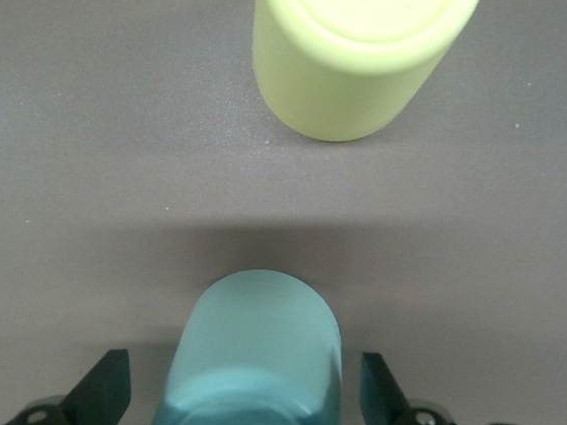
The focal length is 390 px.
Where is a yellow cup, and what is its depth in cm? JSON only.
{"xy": [348, 45], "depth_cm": 9.7}
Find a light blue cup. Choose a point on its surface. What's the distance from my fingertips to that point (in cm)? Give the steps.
Where the fingertips would meet: at (249, 362), depth ≈ 16.4 cm
Light blue cup: at (254, 387), depth ≈ 11.0 cm
Forward = object depth − fingertip depth = 11.0 − 16.4 = -5.4 cm
Right of the fingertips ≈ 0.5 cm
Down from the fingertips ≈ -1.2 cm
Straight-line distance = √(forward² + right² + down²) = √((-5.4)² + 0.5² + (-1.2)²) = 5.6 cm
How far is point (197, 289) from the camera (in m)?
0.188
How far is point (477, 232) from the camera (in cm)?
18.1
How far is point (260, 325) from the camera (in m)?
0.137
